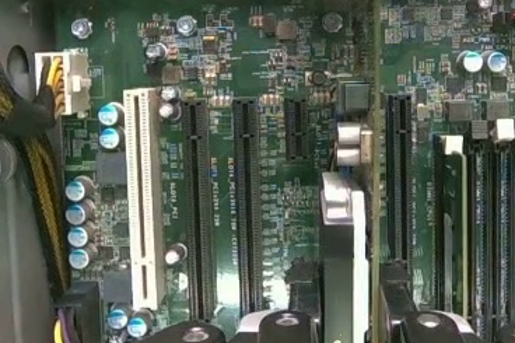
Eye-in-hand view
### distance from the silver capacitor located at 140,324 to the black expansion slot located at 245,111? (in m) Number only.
0.096

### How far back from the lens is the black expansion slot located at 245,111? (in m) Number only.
0.223

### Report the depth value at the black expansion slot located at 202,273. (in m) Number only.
0.225

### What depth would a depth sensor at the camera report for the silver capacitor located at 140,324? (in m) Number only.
0.222

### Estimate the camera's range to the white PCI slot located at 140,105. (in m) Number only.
0.210

